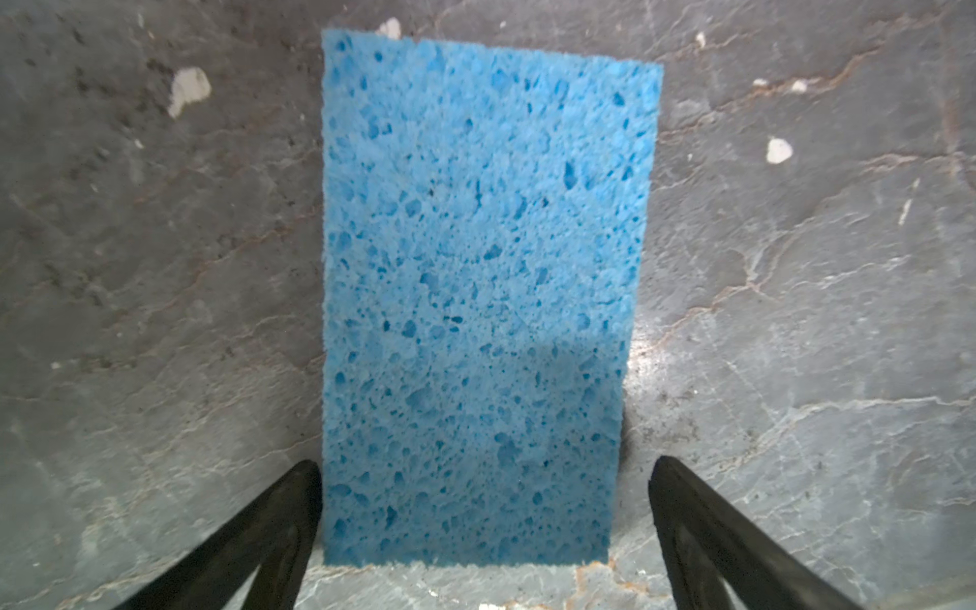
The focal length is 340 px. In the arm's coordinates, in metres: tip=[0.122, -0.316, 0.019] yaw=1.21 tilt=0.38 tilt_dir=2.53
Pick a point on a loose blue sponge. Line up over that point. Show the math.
Loose blue sponge: pixel (475, 290)
Spot straight below the gripper: (487, 485)
Gap right in the picture ≈ -0.005 m
Gap up in the picture ≈ 0.052 m
Picture right, in the arm's axes = (cos(yaw), sin(yaw)) = (cos(1.21), sin(1.21)) = (0.353, 0.936)
Picture up, in the arm's axes = (-sin(yaw), cos(yaw)) = (-0.936, 0.353)
Move = gap right · picture right + gap up · picture up = -0.005 · (0.353, 0.936) + 0.052 · (-0.936, 0.353) = (-0.050, 0.014) m
Goal = tip + move = (0.122, -0.316) + (-0.050, 0.014) = (0.072, -0.302) m
Distance to move = √((-0.050)² + 0.014²) = 0.052 m
Lined up before the move (within 0.02 m)? 0.052 ≥ 0.02, so no
